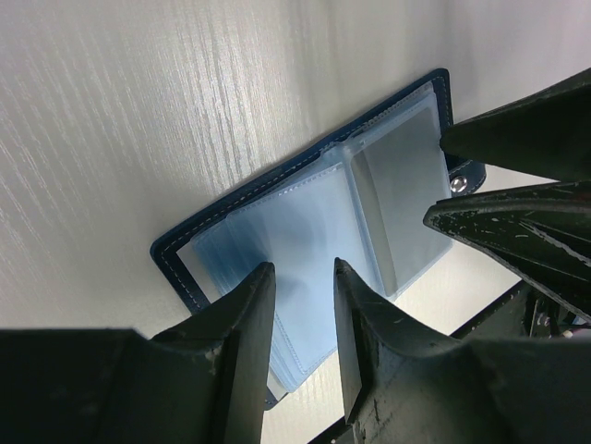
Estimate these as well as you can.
### Report the depth difference of pixel column 468, row 322 with respect to pixel column 433, row 147. Answer in cm. Answer in JSON.
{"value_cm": 11.2}

### I wonder if pixel column 573, row 283 is further away from the camera than pixel column 32, row 236. Answer in JSON.
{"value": true}

### the depth at pixel column 175, row 154? Answer in cm. Answer in JSON.
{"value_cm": 12.0}

